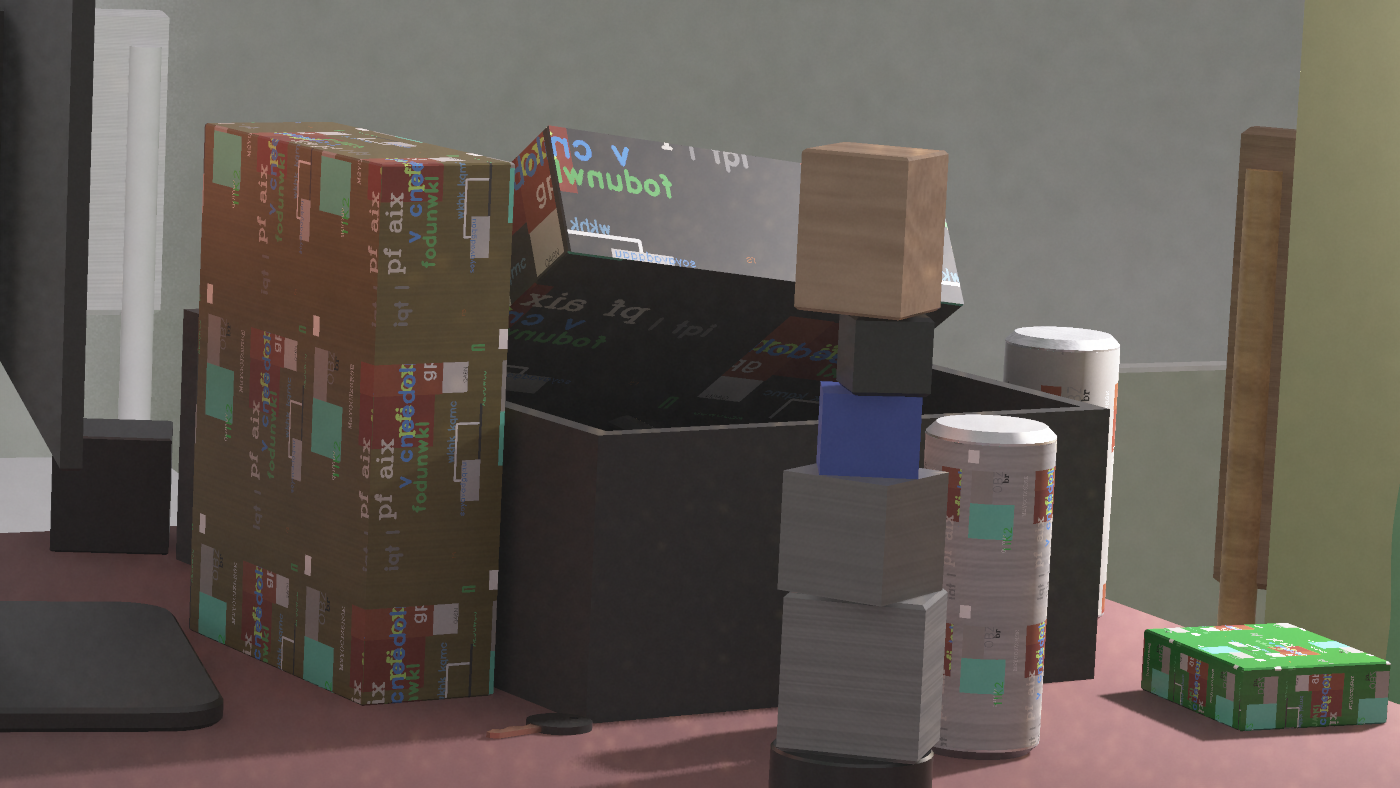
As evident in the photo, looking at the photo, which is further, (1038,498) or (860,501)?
(1038,498)

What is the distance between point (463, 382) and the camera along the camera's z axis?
2.002m

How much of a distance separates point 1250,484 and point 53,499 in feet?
4.728

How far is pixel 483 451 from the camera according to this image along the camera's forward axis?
201.2cm

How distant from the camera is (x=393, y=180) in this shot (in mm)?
1970

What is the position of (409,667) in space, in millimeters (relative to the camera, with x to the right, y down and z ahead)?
(-120, 113, 2009)

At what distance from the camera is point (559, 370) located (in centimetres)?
215.3

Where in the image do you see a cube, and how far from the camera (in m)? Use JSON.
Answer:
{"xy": [862, 535], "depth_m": 1.627}

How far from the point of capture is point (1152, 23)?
16.203 ft

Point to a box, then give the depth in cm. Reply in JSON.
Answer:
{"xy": [351, 407], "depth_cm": 199.7}

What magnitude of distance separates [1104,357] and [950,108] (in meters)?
2.676

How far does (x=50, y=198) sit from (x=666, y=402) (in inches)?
19.29

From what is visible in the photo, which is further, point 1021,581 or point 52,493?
point 52,493

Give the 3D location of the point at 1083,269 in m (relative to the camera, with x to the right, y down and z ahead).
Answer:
(0.392, -0.127, 4.956)

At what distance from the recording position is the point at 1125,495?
179.51 inches

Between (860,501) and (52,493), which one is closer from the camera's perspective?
(860,501)

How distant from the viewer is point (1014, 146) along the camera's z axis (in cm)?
491.1

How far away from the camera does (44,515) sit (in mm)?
3922

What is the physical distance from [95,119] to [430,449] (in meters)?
2.208
